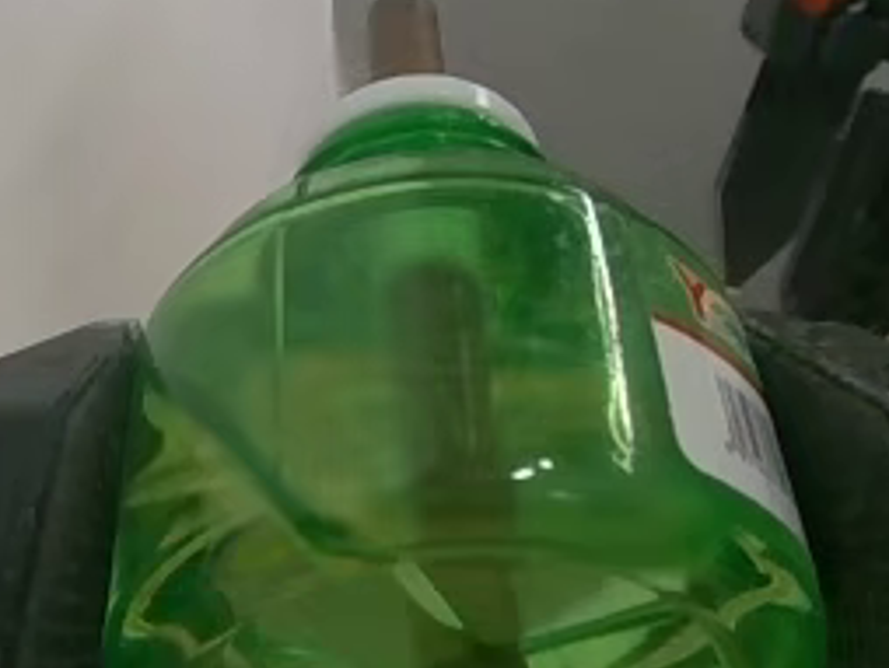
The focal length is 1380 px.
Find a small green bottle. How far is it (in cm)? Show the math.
Location: (467, 589)
Opposite edges: (133, 433), (797, 511)
Size in pixels = sqrt((797 - 133)**2 + (511 - 433)**2) = 669 px
Actual size ~ 3.9 cm
Depth = focal length * actual size / size in pixels = 1380 * 3.9 / 669 = 8.0 cm
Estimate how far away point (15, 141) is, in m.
0.35
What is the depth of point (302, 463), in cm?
7.7
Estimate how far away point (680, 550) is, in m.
0.07
